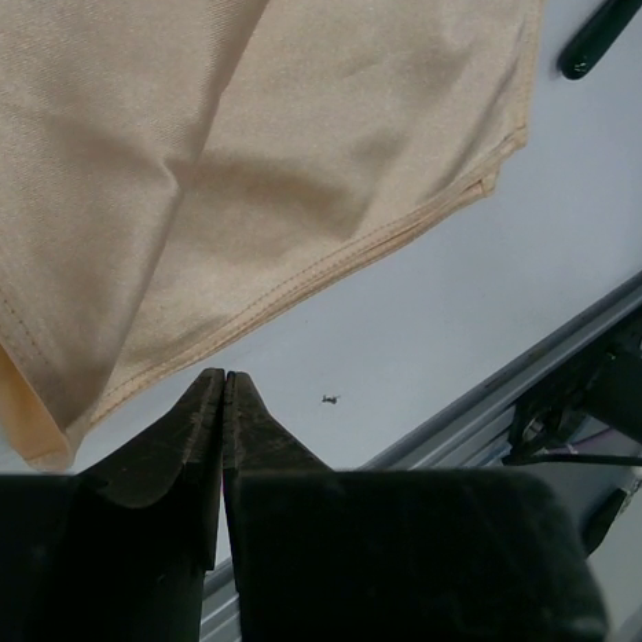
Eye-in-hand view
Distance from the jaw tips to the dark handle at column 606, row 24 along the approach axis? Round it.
7 inches
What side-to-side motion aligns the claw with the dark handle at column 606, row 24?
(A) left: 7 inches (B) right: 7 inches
(B)
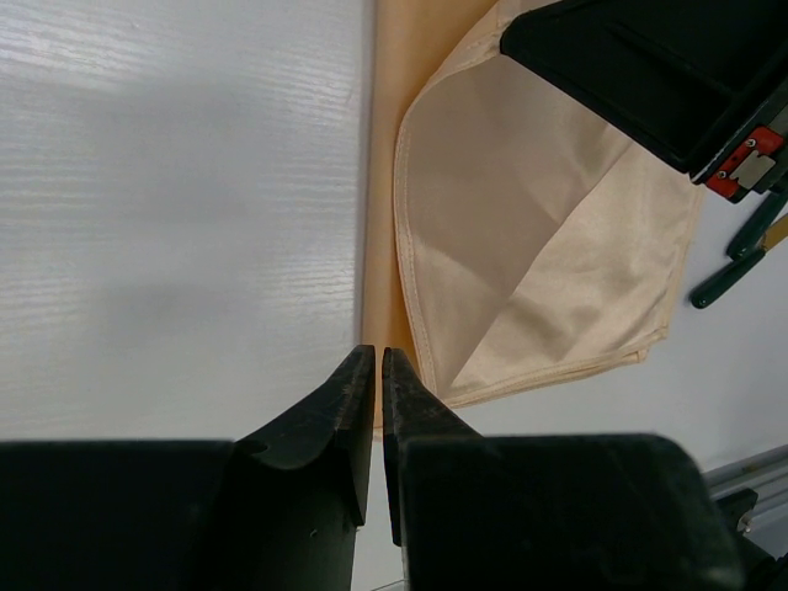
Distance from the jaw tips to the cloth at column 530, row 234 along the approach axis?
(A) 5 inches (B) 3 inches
(A)
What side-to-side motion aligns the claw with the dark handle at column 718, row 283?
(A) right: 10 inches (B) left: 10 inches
(A)
